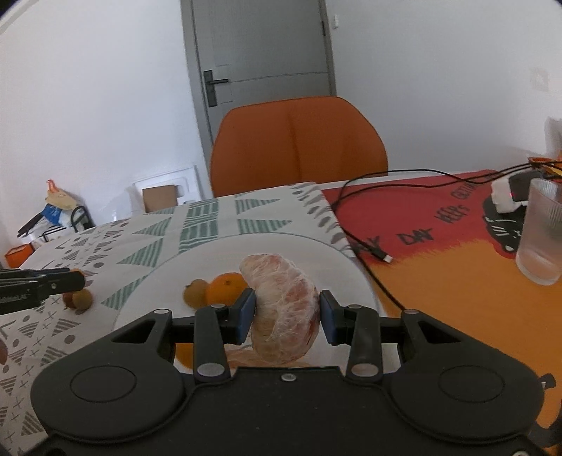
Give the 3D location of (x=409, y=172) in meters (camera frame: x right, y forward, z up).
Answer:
(0.266, 0.524, 0.132)

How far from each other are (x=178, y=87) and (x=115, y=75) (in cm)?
47.3

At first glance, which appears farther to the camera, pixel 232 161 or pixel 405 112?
pixel 405 112

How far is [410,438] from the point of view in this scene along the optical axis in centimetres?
3.3

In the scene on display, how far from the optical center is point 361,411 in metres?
0.043

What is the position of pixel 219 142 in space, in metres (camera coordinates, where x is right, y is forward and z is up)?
(-0.176, 0.628, 0.228)

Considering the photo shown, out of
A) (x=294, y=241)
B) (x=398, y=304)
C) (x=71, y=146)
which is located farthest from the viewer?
(x=71, y=146)

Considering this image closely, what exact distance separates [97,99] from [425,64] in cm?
181.5

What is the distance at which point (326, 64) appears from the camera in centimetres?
139.0

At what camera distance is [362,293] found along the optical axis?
0.594 feet

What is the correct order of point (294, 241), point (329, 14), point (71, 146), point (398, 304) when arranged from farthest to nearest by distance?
point (71, 146)
point (329, 14)
point (294, 241)
point (398, 304)

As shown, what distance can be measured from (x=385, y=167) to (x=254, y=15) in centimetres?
132.1

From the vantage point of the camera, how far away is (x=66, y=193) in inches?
55.78

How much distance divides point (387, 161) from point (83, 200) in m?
1.952

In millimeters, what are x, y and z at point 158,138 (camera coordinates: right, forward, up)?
(-819, 1433, 592)

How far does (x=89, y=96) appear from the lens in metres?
1.179

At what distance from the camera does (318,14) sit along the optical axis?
1.218 m

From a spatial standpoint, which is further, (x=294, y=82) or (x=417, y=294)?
(x=294, y=82)

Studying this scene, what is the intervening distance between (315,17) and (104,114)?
1.486m

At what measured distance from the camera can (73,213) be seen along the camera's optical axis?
1.345 meters

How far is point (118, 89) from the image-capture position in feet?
4.002

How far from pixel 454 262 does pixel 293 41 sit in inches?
62.74

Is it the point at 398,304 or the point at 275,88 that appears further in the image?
the point at 275,88
